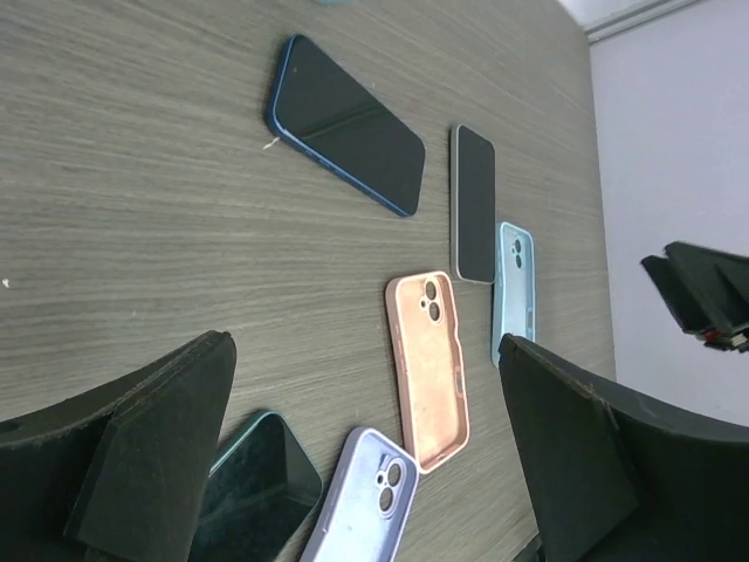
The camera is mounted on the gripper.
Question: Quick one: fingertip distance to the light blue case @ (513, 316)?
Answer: 14.6 in

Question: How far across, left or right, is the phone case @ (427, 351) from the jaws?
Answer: right: 1.9 in

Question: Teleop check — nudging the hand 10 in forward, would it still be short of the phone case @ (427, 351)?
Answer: no

